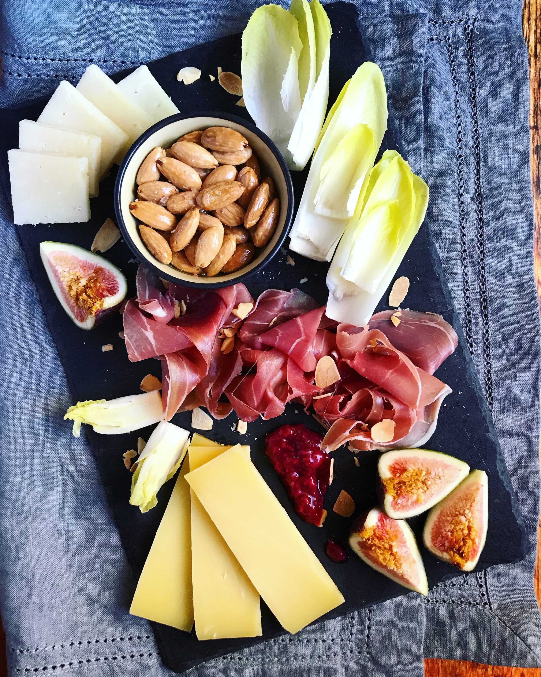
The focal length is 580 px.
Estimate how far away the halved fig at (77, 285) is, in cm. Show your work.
Endpoints: (43, 242), (100, 323)
True size ~ 5.3 cm
Size in pixels = sqrt((100 - 43)**2 + (323 - 242)**2) = 99 px
Distance from the camera = focal length * true size / size in pixels = 580 * 5.3 / 99 = 31.1 cm
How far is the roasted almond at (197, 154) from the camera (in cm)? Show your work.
Endpoints: (173, 143), (215, 166)
True size ~ 2.4 cm
Size in pixels = sqrt((215 - 173)**2 + (166 - 143)**2) = 48 px
Distance from the camera = focal length * true size / size in pixels = 580 * 2.4 / 48 = 29.0 cm
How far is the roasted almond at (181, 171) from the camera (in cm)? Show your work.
Endpoints: (157, 160), (200, 187)
True size ~ 2.6 cm
Size in pixels = sqrt((200 - 157)**2 + (187 - 160)**2) = 51 px
Distance from the camera = focal length * true size / size in pixels = 580 * 2.6 / 51 = 29.6 cm
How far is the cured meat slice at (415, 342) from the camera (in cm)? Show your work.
Endpoints: (375, 314), (439, 366)
True size ~ 4.6 cm
Size in pixels = sqrt((439 - 375)**2 + (366 - 314)**2) = 82 px
Distance from the camera = focal length * true size / size in pixels = 580 * 4.6 / 82 = 32.5 cm
